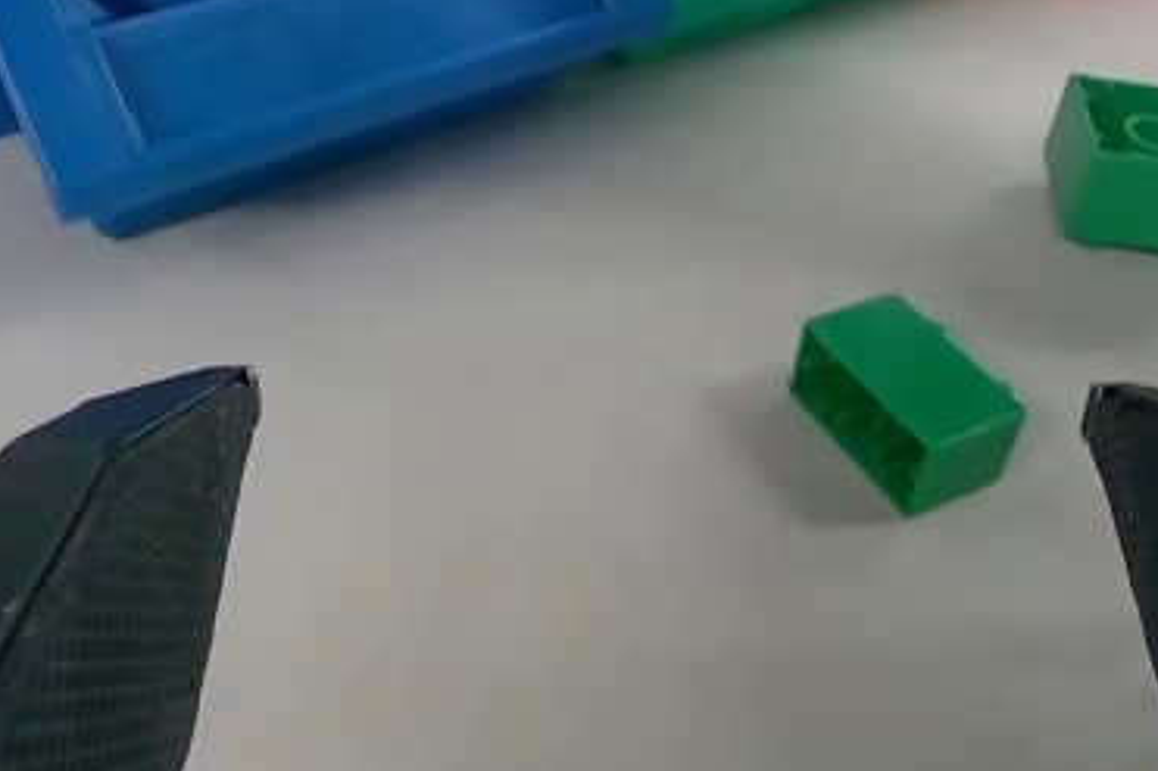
Estimate the actual length of the green block at 925,422. Answer in cm. Digits only.
3.6
What's the grasp width for the green block at 925,422? Answer in cm. Digits only.
2.5
